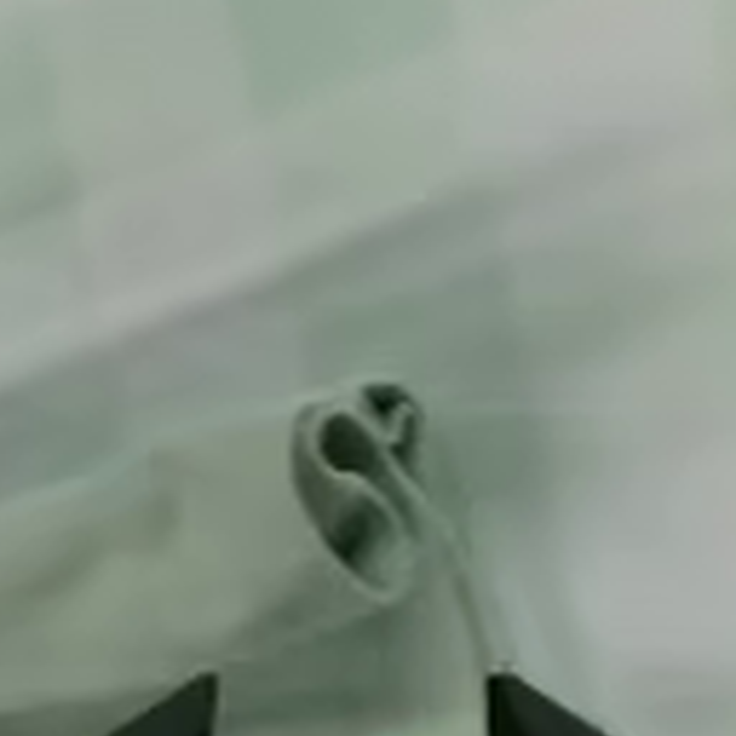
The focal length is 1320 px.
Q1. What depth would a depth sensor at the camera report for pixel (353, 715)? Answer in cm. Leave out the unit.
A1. 22.7

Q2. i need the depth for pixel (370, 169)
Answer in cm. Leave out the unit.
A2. 22.8

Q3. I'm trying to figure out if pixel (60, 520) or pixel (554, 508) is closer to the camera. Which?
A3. pixel (554, 508)

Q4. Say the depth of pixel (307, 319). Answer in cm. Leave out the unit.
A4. 23.3

